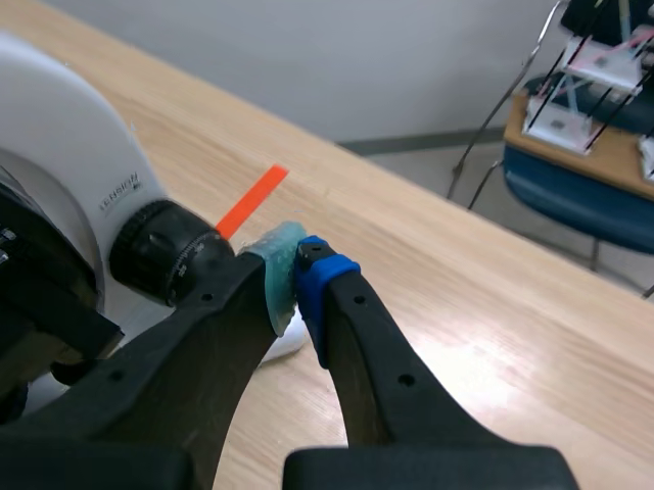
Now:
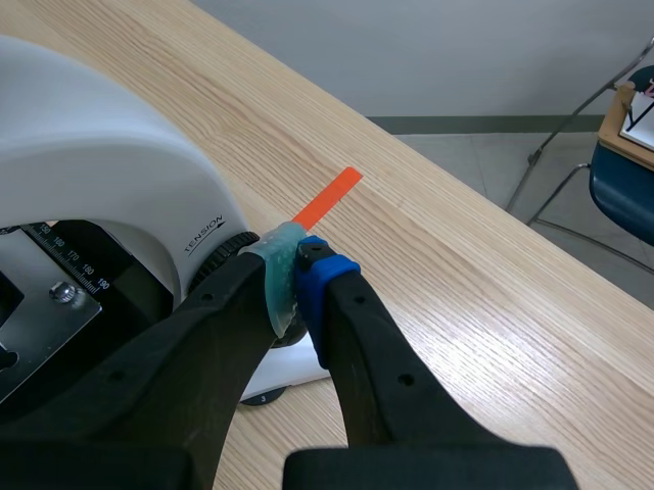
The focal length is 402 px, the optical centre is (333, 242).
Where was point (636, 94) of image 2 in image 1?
[530, 98]
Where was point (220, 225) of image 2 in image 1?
[136, 186]
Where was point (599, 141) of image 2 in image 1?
[506, 144]
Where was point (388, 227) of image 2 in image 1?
[319, 214]
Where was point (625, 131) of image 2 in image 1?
[526, 131]
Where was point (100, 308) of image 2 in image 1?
[6, 257]
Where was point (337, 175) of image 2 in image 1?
[264, 172]
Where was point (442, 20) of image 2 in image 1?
[354, 50]
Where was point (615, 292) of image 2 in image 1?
[533, 248]
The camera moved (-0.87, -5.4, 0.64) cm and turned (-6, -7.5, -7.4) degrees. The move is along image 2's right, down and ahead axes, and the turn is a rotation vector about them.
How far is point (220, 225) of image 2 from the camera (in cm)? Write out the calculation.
Match in image 1: (136, 186)
Lens distortion: small
Corrected for the turn = (136, 186) rotated by (6, 7.5, 7.4) degrees = (205, 125)
Parallax in y = 125 - 225 = -100 px
Pixels from centre = 125 - 242 = -117 px
Depth = (focal length * move down - pixels from centre * move ahead) / parallax = (402 * (-5.4) - (-117) * 0.64) / (-100) = (-2170.8 - (-74.88)) / (-100) = -2095.92 / (-100) = 21.0 cm
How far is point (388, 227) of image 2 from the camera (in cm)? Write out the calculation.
Match in image 1: (319, 214)
Lens distortion: small
Corrected for the turn = (319, 214) rotated by (6, 7.5, 7.4) degrees = (378, 173)
Parallax in y = 173 - 227 = -54 px
Pixels from centre = 173 - 242 = -69 px
Depth = (focal length * move down - pixels from centre * move ahead) / parallax = (402 * (-5.4) - (-69) * 0.64) / (-54) = (-2170.8 - (-44.16)) / (-54) = -2126.64 / (-54) = 39.4 cm
